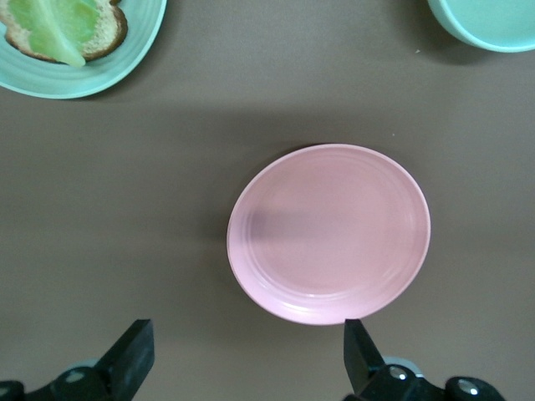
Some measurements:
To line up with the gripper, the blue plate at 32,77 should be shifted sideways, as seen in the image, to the right.
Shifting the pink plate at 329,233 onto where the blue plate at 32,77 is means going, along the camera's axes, 260 millimeters to the left, 136 millimeters up and 71 millimeters back.
